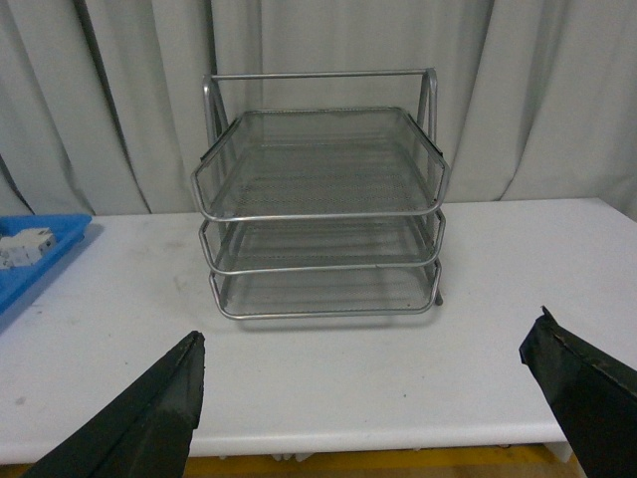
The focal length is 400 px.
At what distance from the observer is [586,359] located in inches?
3.14

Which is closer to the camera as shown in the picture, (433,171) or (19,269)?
(433,171)

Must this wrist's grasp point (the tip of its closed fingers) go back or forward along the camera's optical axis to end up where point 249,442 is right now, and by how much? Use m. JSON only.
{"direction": "forward", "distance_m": 0.255}

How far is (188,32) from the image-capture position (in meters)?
0.56

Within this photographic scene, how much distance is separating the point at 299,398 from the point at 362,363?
0.08 m

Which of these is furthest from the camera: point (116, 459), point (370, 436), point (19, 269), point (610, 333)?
point (19, 269)

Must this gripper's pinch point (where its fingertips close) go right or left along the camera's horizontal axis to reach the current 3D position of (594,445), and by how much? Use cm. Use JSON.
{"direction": "right", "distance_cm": 4.8}

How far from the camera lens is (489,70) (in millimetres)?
605

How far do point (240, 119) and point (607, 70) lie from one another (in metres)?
0.56

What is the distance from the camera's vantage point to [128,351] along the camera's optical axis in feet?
1.50

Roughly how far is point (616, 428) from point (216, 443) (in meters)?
0.35

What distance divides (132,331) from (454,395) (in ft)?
1.23

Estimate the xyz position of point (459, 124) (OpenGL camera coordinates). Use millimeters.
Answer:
(235, 199, -661)

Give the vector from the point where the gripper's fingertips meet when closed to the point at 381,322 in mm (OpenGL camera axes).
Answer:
(68, -72, -379)

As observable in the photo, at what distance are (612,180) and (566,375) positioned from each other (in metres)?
0.80

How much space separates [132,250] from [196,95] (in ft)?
0.87

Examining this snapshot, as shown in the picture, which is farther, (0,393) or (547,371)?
(0,393)

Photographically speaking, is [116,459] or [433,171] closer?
[116,459]

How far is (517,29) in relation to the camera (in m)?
0.57

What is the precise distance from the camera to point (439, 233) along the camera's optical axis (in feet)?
1.33

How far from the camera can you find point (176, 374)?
83mm

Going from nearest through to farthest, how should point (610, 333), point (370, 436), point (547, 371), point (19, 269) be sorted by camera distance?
point (547, 371) < point (370, 436) < point (610, 333) < point (19, 269)

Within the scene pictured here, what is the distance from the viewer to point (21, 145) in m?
0.65

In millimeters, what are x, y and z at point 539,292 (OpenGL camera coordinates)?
(293, -64, -523)

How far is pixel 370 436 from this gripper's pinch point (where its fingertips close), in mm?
298

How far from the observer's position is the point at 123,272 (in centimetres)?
58.8

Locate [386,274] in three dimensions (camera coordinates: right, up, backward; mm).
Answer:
(95, -43, -560)
